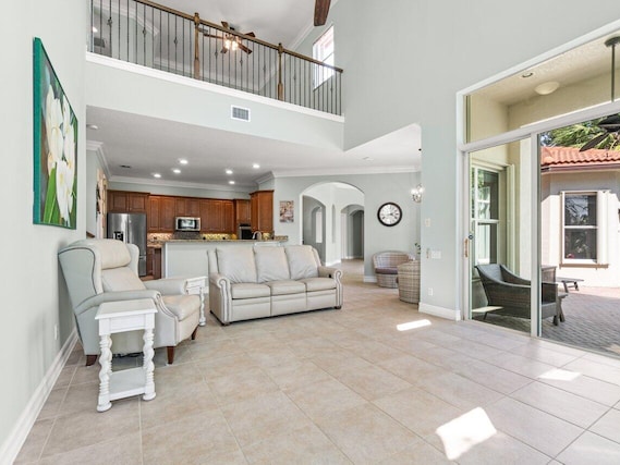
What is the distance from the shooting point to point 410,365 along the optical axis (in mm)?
2803

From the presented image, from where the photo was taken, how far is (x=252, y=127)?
5.32 meters

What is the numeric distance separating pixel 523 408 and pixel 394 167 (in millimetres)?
6457

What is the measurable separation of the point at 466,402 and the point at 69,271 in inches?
131

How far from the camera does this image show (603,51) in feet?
9.43

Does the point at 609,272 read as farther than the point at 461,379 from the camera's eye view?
Yes

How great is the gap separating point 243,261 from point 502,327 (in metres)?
3.57

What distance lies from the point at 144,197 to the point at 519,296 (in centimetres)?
922

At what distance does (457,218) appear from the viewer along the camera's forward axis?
4172mm

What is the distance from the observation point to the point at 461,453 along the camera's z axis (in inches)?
65.5

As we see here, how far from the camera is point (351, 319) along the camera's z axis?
14.4 ft

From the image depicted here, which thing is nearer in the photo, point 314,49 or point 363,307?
point 363,307

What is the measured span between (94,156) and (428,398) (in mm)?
6422

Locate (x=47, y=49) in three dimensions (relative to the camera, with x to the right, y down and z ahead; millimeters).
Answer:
(-1982, -1386, 2481)

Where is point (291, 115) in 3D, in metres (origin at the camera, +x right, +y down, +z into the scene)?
(-0.33, -2.10, 5.73)

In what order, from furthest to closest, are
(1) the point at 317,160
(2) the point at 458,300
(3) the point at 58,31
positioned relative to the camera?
(1) the point at 317,160, (2) the point at 458,300, (3) the point at 58,31

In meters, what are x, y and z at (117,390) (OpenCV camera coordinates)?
(-1.35, 1.11, 2.28)

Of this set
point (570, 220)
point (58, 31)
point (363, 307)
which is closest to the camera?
point (58, 31)

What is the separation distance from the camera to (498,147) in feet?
12.8

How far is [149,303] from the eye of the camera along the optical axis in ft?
7.95

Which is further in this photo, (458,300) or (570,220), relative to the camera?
(458,300)

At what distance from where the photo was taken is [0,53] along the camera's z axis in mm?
1662

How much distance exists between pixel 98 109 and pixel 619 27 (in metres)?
5.71
